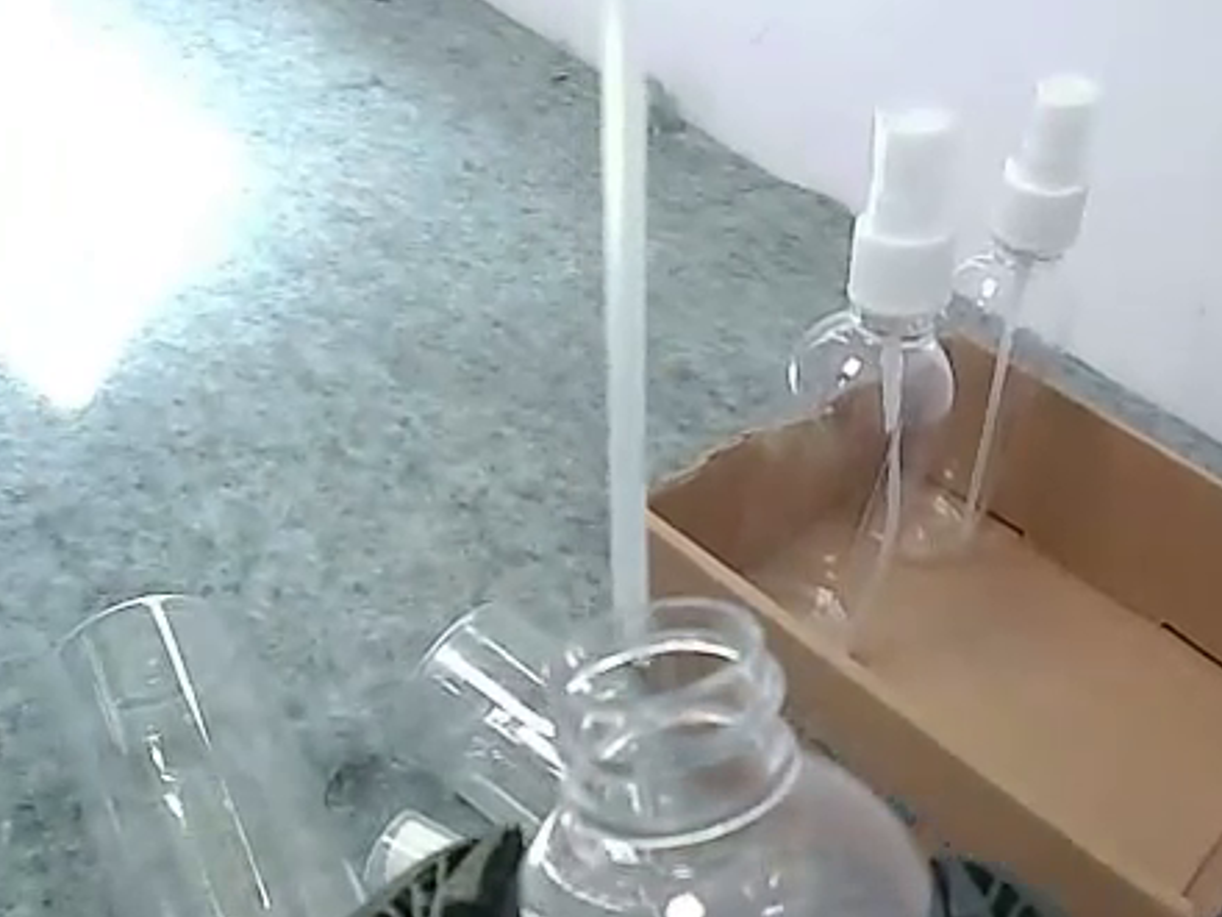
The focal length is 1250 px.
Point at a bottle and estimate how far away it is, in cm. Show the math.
Location: (1009, 295)
Opposite edges: (948, 552), (1067, 75)
Apparent span = √((1067 − 948)² + (552 − 75)²) = 492 px
Physical span ≈ 14.9 cm
Distance = focal length × physical span / apparent span = 1250 × 14.9 / 492 = 37.9 cm
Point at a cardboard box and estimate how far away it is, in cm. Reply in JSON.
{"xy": [1095, 701], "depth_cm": 37.2}
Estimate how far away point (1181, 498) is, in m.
0.377
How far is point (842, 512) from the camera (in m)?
0.402
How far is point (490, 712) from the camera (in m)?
0.318
